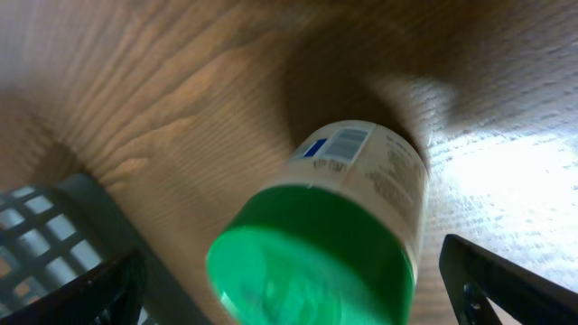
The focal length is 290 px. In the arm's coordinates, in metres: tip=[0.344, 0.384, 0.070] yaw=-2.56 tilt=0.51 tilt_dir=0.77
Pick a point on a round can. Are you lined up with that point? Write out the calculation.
Round can: at (312, 257)
Spot straight below the gripper: (285, 268)
Gap right in the image ~ 0.011 m
Gap up in the image ~ 0.019 m
Image right, in the arm's axes = (cos(yaw), sin(yaw)) = (cos(-2.56), sin(-2.56)) = (-0.836, -0.549)
Image up, in the arm's axes = (-sin(yaw), cos(yaw)) = (0.549, -0.836)
Move = gap right * image right + gap up * image up = 0.011 * (-0.836, -0.549) + 0.019 * (0.549, -0.836) = (0.001, -0.022) m
New position = tip + move = (0.344, 0.384) + (0.001, -0.022) = (0.345, 0.362) m
Distance to move = sqrt(0.001**2 + (-0.022)**2) = 0.022 m
Lined up (within 0.02 m)? 0.022 >= 0.02, so no
